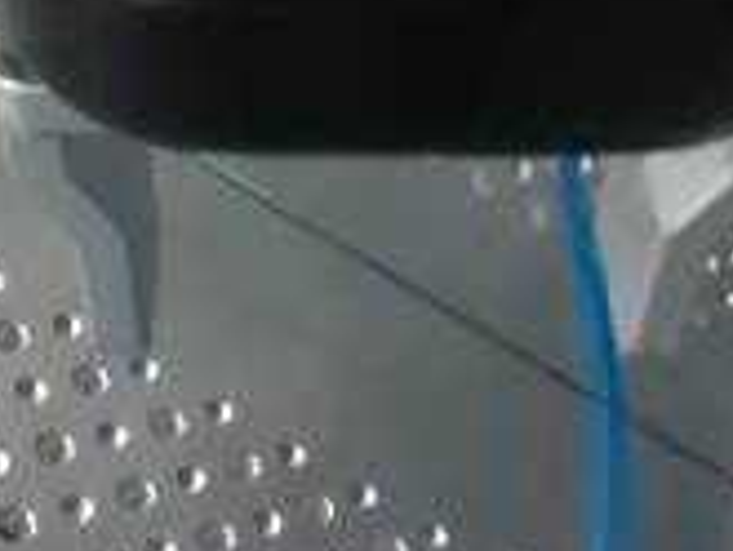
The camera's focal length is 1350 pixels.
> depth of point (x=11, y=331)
29.2 centimeters
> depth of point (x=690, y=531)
36.8 centimeters
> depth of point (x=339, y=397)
33.0 centimeters
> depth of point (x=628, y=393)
38.6 centimeters
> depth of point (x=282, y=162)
36.6 centimeters
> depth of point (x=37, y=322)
29.6 centimeters
